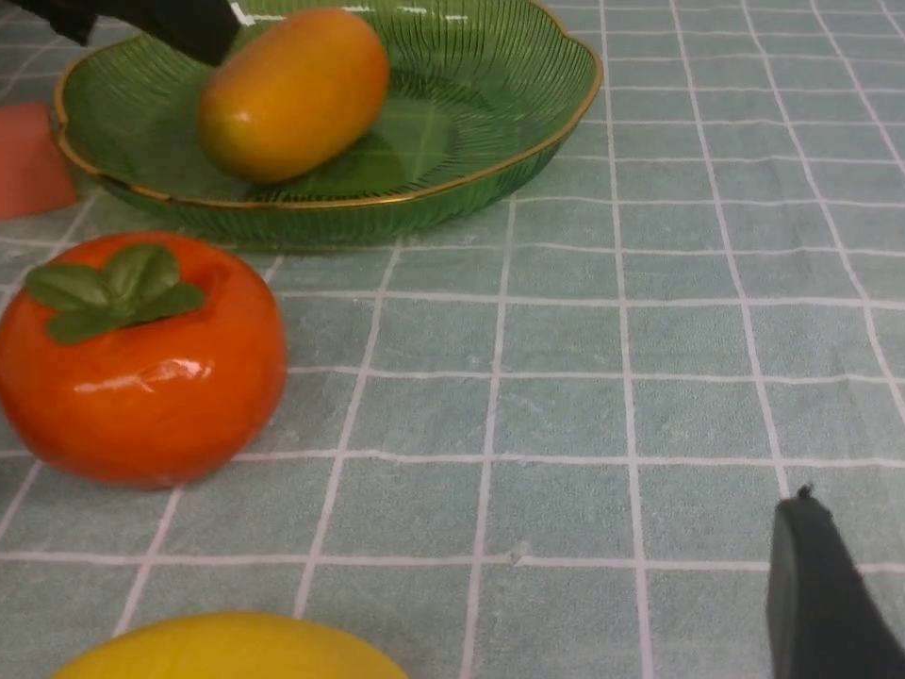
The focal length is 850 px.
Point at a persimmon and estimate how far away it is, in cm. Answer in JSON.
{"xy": [138, 364], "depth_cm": 23.4}
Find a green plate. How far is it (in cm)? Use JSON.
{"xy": [473, 105], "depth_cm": 46.6}
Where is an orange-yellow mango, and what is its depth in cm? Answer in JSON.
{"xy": [294, 93], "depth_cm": 35.9}
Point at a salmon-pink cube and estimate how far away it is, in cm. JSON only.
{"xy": [9, 160], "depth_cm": 36.9}
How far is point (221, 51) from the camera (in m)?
0.322
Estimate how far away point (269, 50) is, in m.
0.375
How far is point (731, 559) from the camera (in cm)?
25.5
